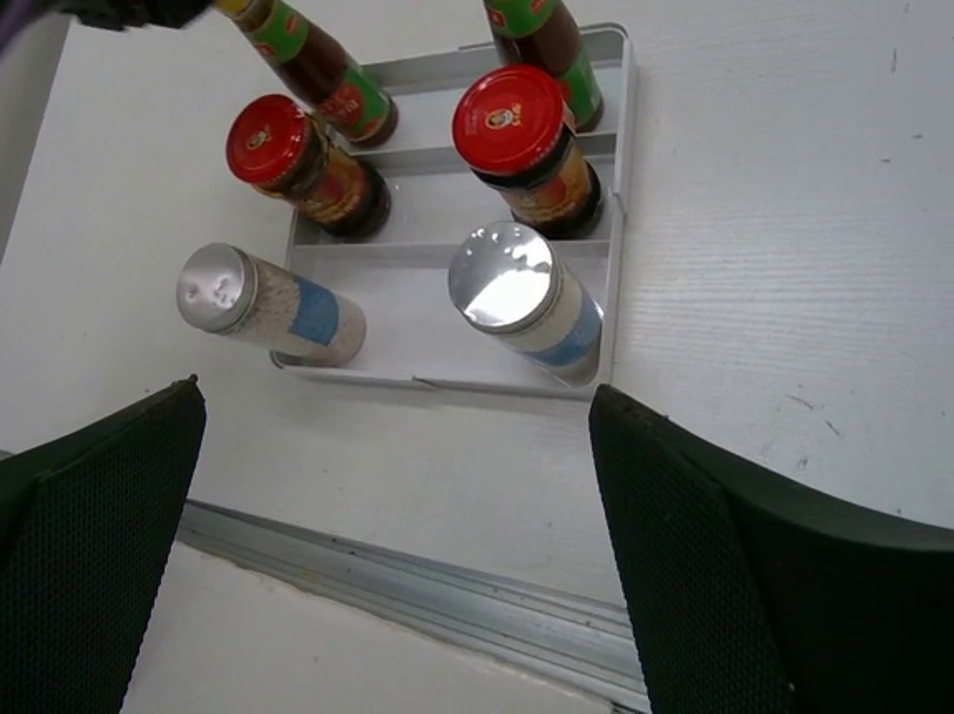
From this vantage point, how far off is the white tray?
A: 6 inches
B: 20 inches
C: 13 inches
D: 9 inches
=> B
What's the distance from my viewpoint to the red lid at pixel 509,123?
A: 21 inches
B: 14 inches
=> B
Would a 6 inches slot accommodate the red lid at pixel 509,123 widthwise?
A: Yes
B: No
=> A
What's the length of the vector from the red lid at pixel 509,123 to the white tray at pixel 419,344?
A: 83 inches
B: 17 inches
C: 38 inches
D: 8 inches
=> D
